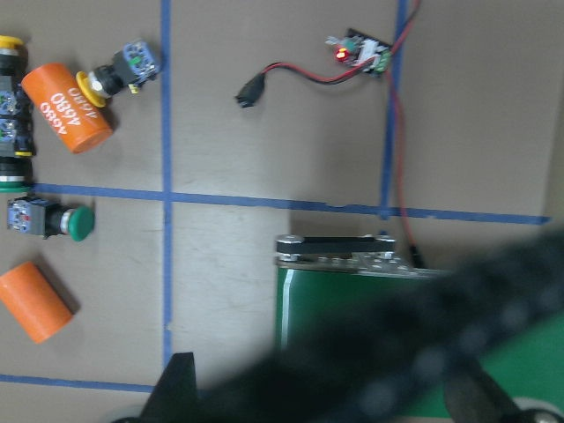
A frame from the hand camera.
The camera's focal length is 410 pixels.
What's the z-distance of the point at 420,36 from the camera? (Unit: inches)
16.5
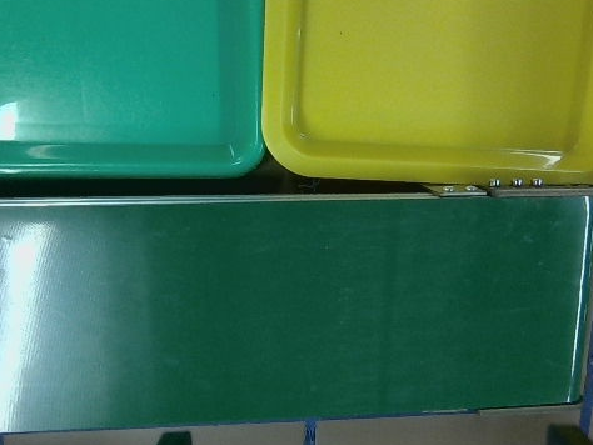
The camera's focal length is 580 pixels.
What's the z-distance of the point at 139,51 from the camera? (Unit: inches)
15.8
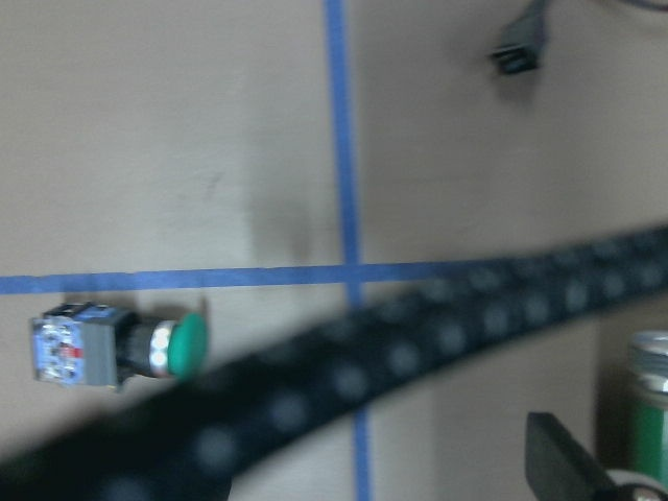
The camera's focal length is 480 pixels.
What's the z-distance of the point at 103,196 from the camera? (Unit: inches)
10.2
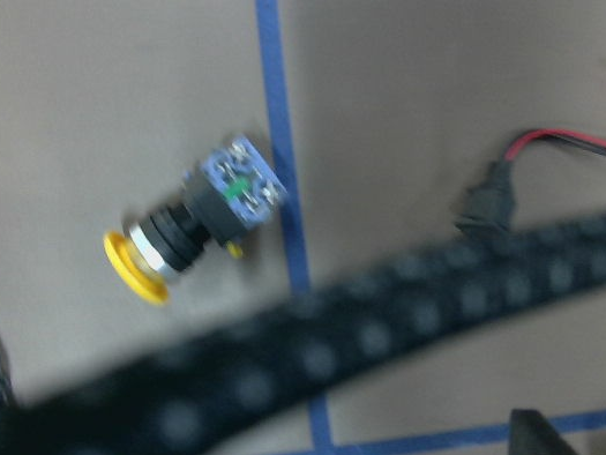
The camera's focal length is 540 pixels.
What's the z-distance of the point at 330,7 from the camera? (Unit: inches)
9.7
